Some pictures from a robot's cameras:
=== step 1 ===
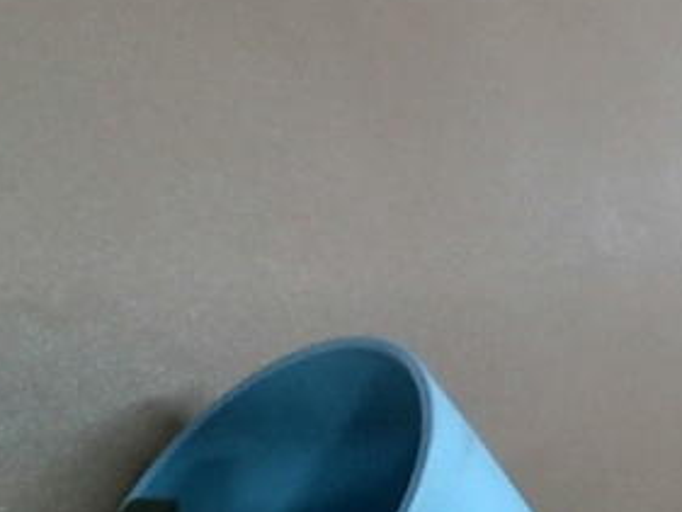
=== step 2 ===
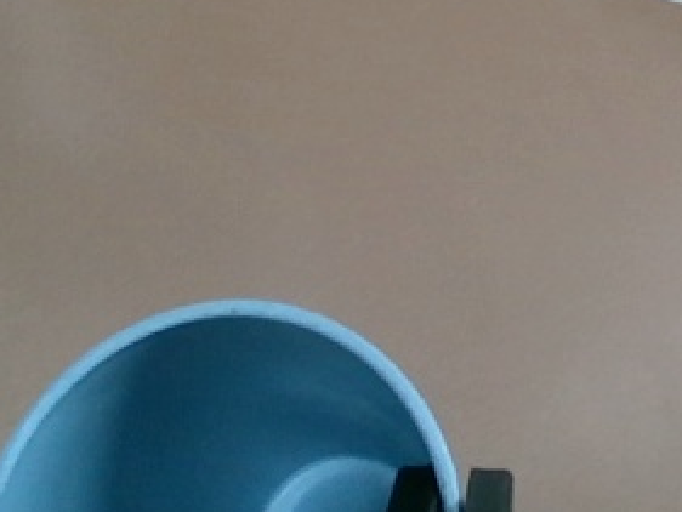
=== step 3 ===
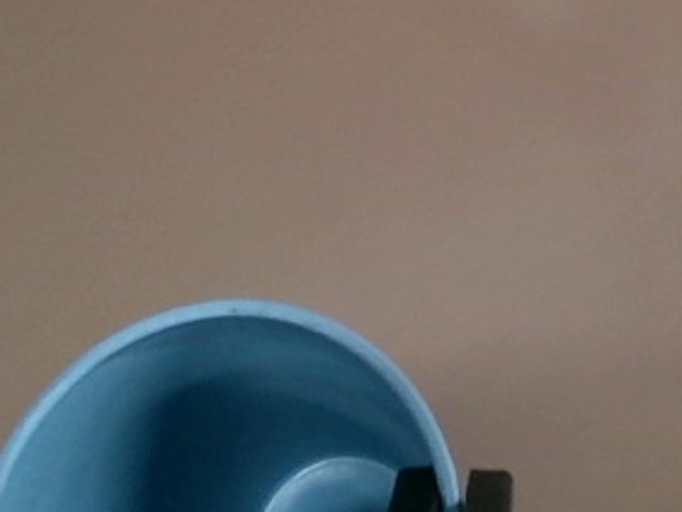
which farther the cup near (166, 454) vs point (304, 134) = Point (304, 134)
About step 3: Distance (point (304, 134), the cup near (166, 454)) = 24.8 cm
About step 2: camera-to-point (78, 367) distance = 15.6 cm
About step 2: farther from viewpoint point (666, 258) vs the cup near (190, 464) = Point (666, 258)
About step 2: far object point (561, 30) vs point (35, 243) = Point (561, 30)
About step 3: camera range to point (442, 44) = 45.0 cm
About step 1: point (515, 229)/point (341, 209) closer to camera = Point (341, 209)
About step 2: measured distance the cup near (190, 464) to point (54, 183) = 13.4 cm
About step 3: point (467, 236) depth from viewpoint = 43.6 cm
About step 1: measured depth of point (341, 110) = 26.7 cm
